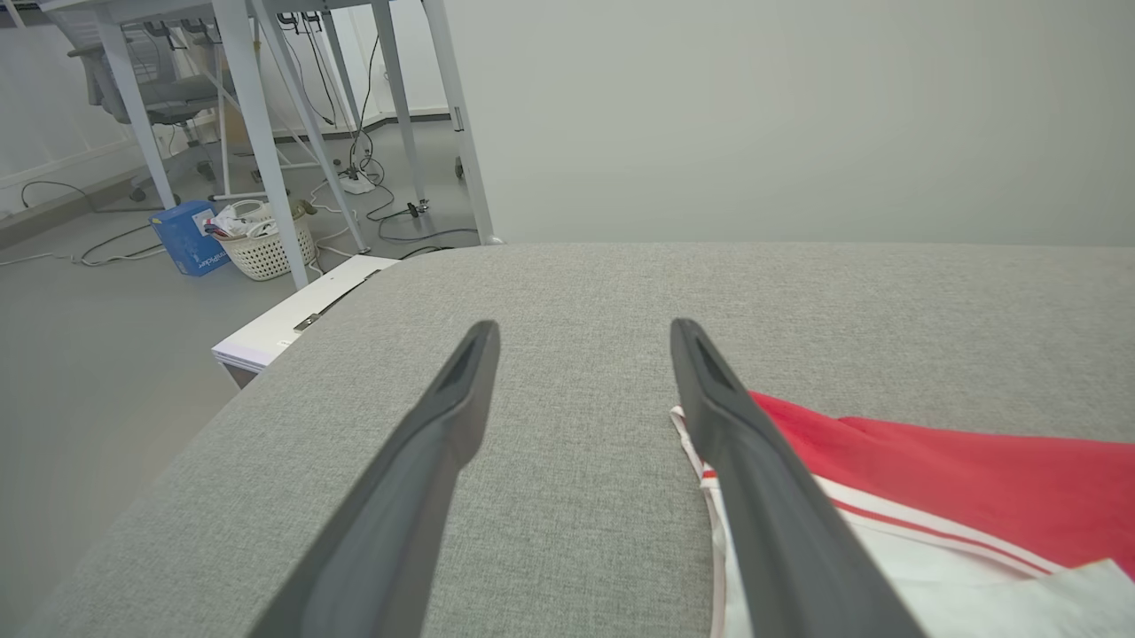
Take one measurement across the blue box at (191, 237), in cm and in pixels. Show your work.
Actual span ≈ 22.8 cm
Endpoints: (178, 205), (206, 272)
Span in pixels = √((206 - 178)² + (272 - 205)²) = 73 px
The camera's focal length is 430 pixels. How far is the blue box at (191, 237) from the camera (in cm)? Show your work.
Distance from the camera = focal length · actual span / span in pixels = 430 · 22.8 / 73 = 134.3 cm
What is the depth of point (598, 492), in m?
0.21
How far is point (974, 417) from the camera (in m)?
0.21
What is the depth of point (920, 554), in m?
0.16
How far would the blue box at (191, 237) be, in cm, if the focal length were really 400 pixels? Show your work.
Distance from the camera = focal length · actual span / span in pixels = 400 · 22.8 / 73 = 124.9 cm
